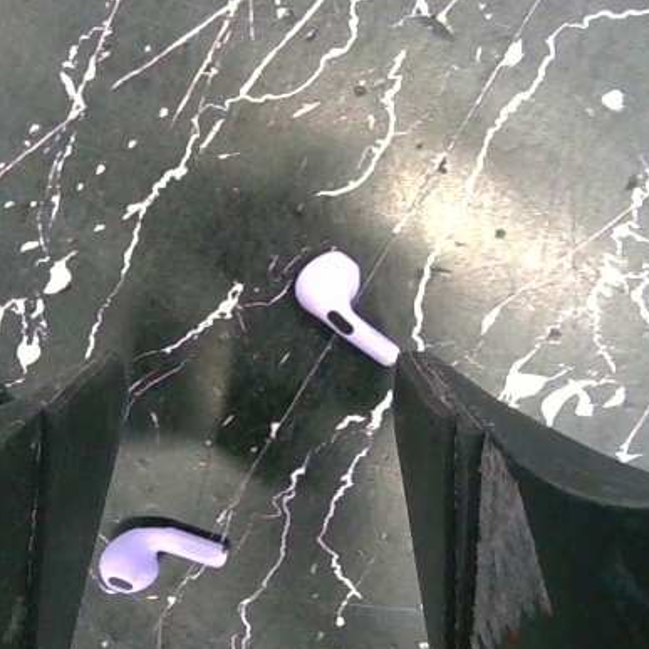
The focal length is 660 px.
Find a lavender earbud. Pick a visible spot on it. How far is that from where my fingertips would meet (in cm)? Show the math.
Where the fingertips would meet: pixel (258, 362), depth ≈ 14.9 cm
Lavender earbud: pixel (131, 557), depth ≈ 17.3 cm
Forward = object depth − fingertip depth = 17.3 − 14.9 = 2.4 cm
Right of the fingertips ≈ -3.5 cm
Down from the fingertips ≈ 5.4 cm
Straight-line distance = √(forward² + right² + down²) = √(2.4² + (-3.5)² + 5.4²) = 6.9 cm
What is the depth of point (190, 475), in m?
0.18
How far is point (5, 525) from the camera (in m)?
0.08
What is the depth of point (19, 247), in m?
0.17
